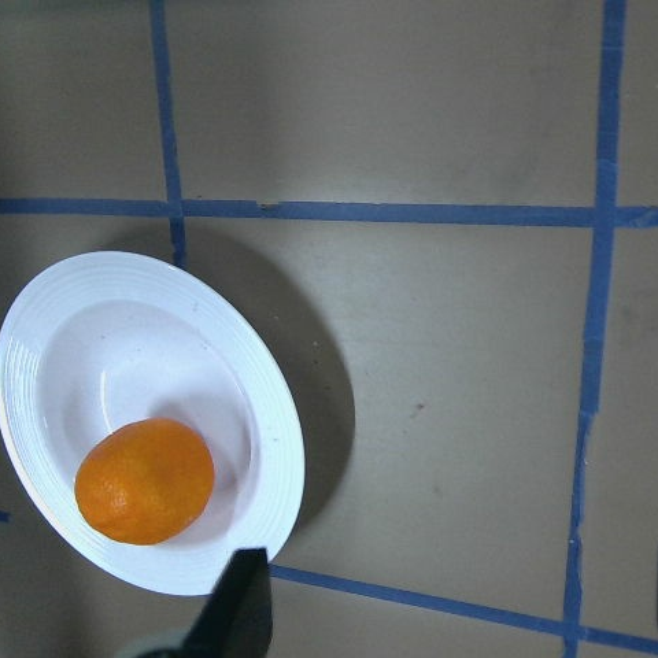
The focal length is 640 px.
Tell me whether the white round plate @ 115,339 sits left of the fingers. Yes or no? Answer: yes
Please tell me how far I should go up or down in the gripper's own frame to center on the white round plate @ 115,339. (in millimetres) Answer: up: 24
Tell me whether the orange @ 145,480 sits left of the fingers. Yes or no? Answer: yes
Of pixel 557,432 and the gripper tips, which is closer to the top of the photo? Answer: pixel 557,432
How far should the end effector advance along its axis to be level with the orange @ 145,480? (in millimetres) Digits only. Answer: 192
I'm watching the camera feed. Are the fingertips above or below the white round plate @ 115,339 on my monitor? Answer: below
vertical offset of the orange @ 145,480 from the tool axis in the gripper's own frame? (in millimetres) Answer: down: 49
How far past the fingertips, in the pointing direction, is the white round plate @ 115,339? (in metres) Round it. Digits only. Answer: 0.25
